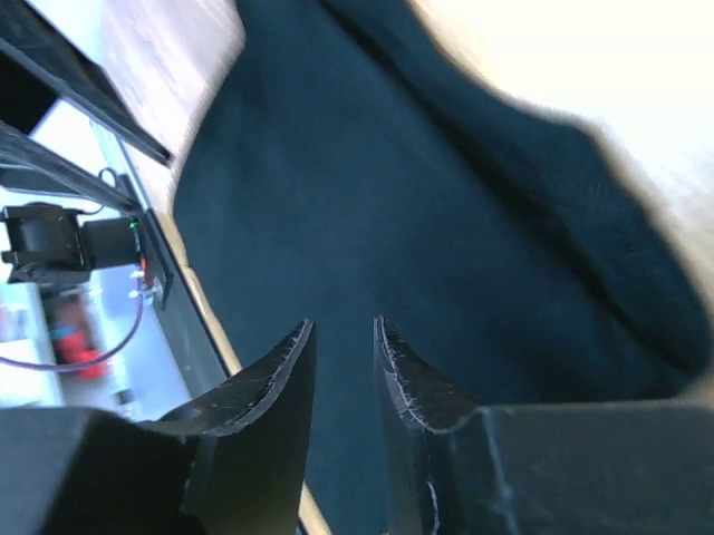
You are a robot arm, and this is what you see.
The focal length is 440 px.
Query: How far off is the spot at <630, 58> from whoever took this picture (millimetres)?
Result: 126
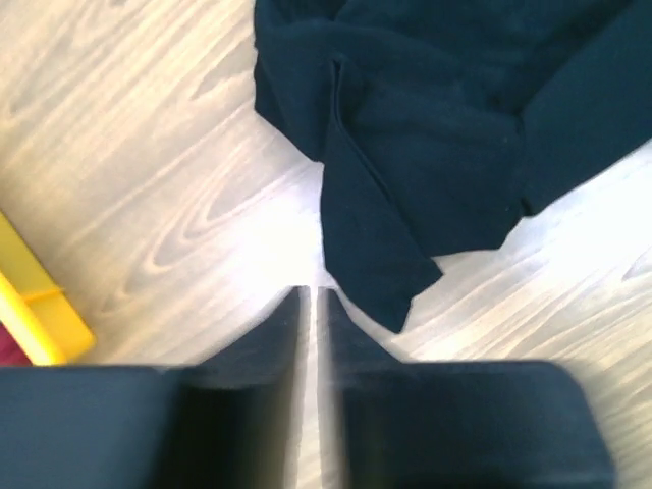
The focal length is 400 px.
Query: How far off is the spot at <380, 277> from whoever took this picture (millimetres)?
Result: 263
